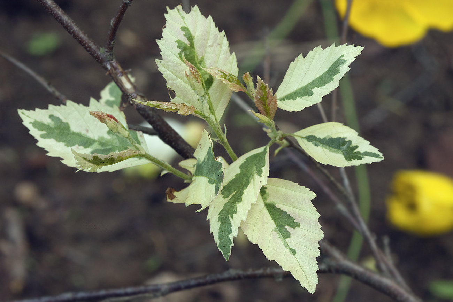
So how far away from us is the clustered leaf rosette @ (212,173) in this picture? 15.5 cm
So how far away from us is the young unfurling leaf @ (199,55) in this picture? 16.2 cm
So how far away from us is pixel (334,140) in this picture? 15.7 cm
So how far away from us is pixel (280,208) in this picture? 16.1 cm
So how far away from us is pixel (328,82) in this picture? 15.5 cm
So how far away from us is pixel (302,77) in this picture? 16.1 cm
